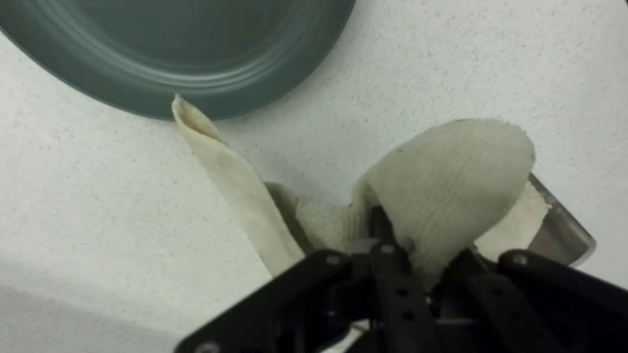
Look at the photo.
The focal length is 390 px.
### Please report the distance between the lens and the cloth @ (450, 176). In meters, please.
0.143 m

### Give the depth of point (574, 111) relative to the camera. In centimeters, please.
40.5 cm

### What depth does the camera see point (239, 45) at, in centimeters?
31.4 cm

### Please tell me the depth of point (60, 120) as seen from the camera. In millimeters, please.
339 mm

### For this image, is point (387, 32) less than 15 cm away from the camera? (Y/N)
N

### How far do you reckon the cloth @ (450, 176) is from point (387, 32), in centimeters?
22.3 cm

